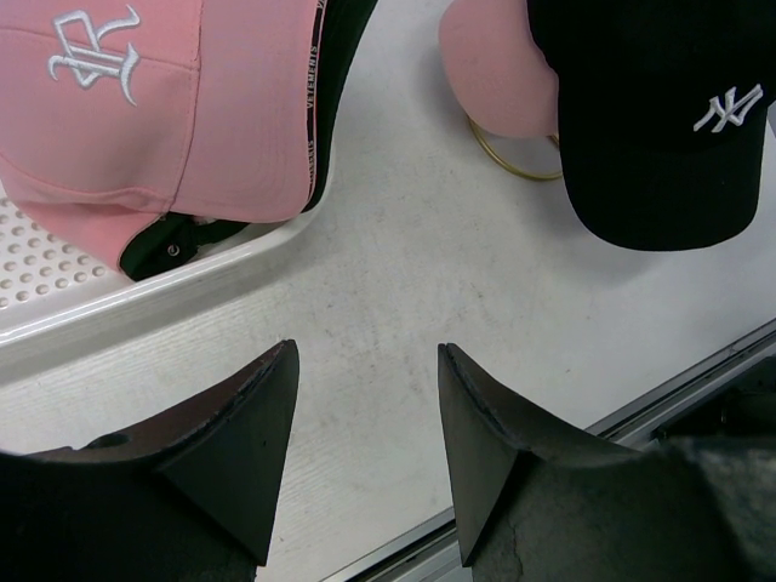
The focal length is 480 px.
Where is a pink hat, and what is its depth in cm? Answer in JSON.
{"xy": [500, 73], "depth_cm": 34.8}
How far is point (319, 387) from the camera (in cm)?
37.3
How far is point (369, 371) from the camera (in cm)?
38.7
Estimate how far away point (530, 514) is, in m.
0.057
